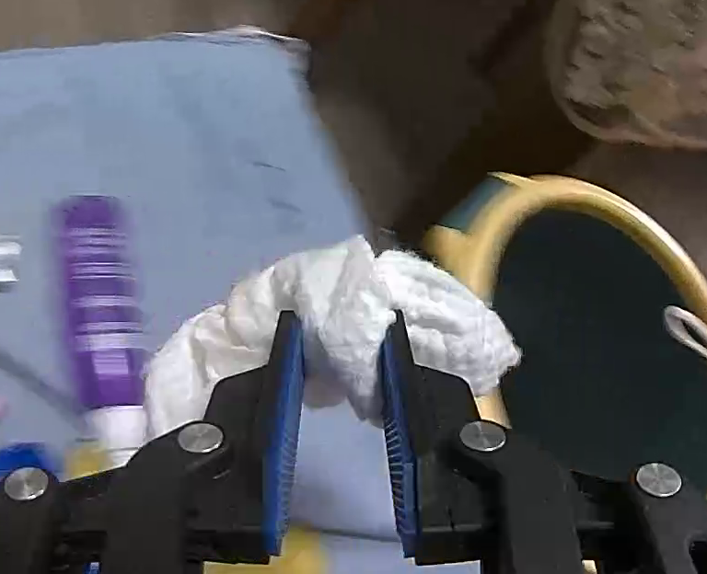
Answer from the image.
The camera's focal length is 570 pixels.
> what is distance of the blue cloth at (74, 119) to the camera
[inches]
10.2 inches.
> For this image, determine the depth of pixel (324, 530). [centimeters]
22.6 centimeters.
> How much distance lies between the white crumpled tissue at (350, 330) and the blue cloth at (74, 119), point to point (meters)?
0.222 meters.
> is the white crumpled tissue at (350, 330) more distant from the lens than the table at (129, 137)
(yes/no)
No.
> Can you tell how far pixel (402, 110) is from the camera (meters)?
0.744 meters.
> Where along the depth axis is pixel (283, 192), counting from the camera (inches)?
11.3 inches.
